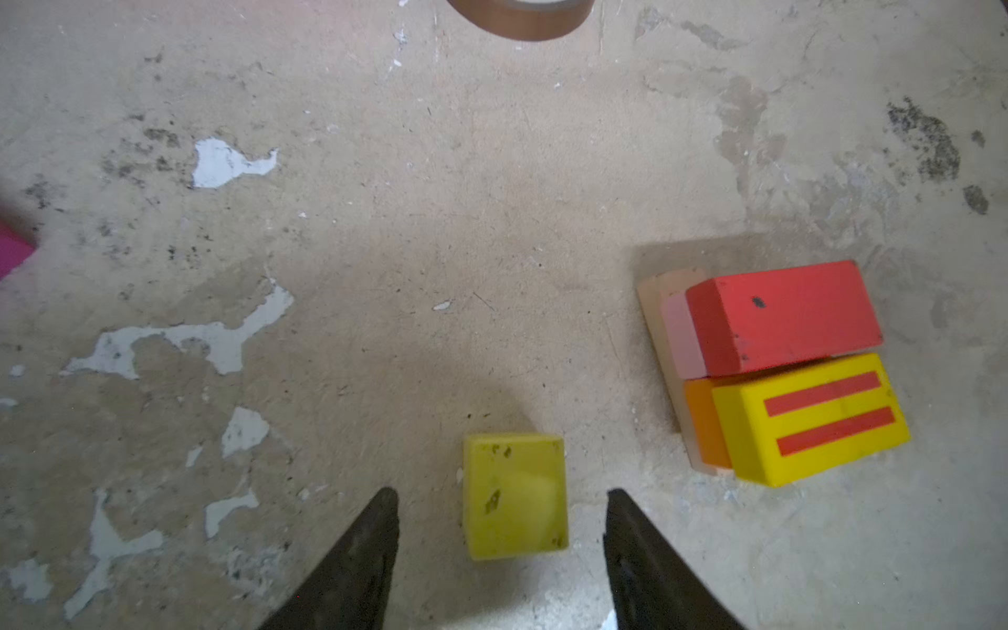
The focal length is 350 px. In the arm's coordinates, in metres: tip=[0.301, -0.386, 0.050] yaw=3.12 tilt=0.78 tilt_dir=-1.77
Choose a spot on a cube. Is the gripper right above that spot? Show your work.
Cube: pixel (515, 496)
Spot straight below the gripper: (492, 508)
Error right in the image ≈ 0.007 m
Error up in the image ≈ 0.002 m
Image right, in the arm's axes = (cos(yaw), sin(yaw)) = (cos(3.12), sin(3.12)) = (-1.000, 0.022)
Image up, in the arm's axes = (-sin(yaw), cos(yaw)) = (-0.022, -1.000)
Move = error right × image right + error up × image up = 0.007 × (-1.000, 0.022) + 0.002 × (-0.022, -1.000) = (-0.007, -0.002) m
Goal = tip + move = (0.301, -0.386) + (-0.007, -0.002) = (0.294, -0.388) m
Length of the move = √((-0.007)² + (-0.002)²) = 0.007 m
Lined up (within 0.02 m)? 0.007 < 0.02, so yes
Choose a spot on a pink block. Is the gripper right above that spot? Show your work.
Pink block: pixel (681, 337)
Spot straight below the gripper: (492, 508)
Error right in the image ≈ 0.072 m
Error up in the image ≈ 0.051 m
Image right, in the arm's axes = (cos(yaw), sin(yaw)) = (cos(3.12), sin(3.12)) = (-1.000, 0.022)
Image up, in the arm's axes = (-sin(yaw), cos(yaw)) = (-0.022, -1.000)
Move = error right × image right + error up × image up = 0.072 × (-1.000, 0.022) + 0.051 × (-0.022, -1.000) = (-0.073, -0.049) m
Goal = tip + move = (0.301, -0.386) + (-0.073, -0.049) = (0.228, -0.435) m
Length of the move = √((-0.073)² + (-0.049)²) = 0.088 m
Lined up (within 0.02 m)? 0.088 ≥ 0.02, so no
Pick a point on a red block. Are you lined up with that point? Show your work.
Red block: pixel (785, 316)
Spot straight below the gripper: (492, 508)
Error right in the image ≈ 0.094 m
Error up in the image ≈ 0.053 m
Image right, in the arm's axes = (cos(yaw), sin(yaw)) = (cos(3.12), sin(3.12)) = (-1.000, 0.022)
Image up, in the arm's axes = (-sin(yaw), cos(yaw)) = (-0.022, -1.000)
Move = error right × image right + error up × image up = 0.094 × (-1.000, 0.022) + 0.053 × (-0.022, -1.000) = (-0.095, -0.051) m
Goal = tip + move = (0.301, -0.386) + (-0.095, -0.051) = (0.206, -0.437) m
Length of the move = √((-0.095)² + (-0.051)²) = 0.108 m
Lined up (within 0.02 m)? 0.108 ≥ 0.02, so no
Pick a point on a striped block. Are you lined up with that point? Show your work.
Striped block: pixel (812, 418)
Spot straight below the gripper: (492, 508)
Error right in the image ≈ 0.098 m
Error up in the image ≈ 0.023 m
Image right, in the arm's axes = (cos(yaw), sin(yaw)) = (cos(3.12), sin(3.12)) = (-1.000, 0.022)
Image up, in the arm's axes = (-sin(yaw), cos(yaw)) = (-0.022, -1.000)
Move = error right × image right + error up × image up = 0.098 × (-1.000, 0.022) + 0.023 × (-0.022, -1.000) = (-0.099, -0.021) m
Goal = tip + move = (0.301, -0.386) + (-0.099, -0.021) = (0.202, -0.407) m
Length of the move = √((-0.099)² + (-0.021)²) = 0.101 m
Lined up (within 0.02 m)? 0.101 ≥ 0.02, so no
